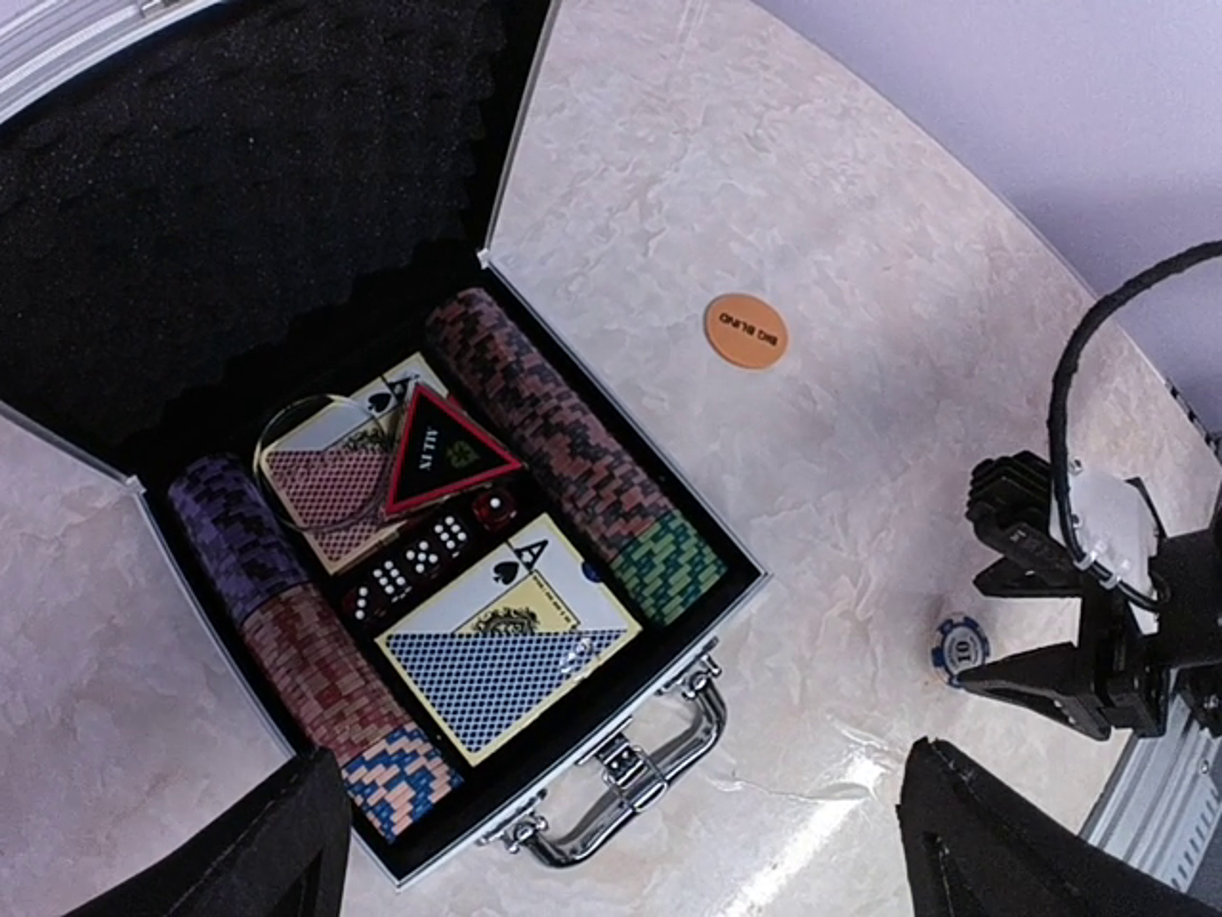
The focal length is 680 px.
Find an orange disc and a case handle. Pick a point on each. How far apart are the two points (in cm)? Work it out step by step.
Orange disc: pixel (745, 329), depth ~ 37.1 cm
Case handle: pixel (621, 784), depth ~ 25.3 cm
Gap in the image plane ~ 21.7 cm
Depth gap = 37.1 - 25.3 = 11.8 cm
Total distance = sqrt(gap in the image plane**2 + depth gap**2) = sqrt(21.7**2 + 11.8**2) = 24.7 cm
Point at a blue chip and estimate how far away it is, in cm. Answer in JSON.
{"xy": [961, 644], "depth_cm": 32.1}
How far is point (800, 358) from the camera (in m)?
0.373
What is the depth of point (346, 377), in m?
0.287
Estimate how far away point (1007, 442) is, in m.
0.379
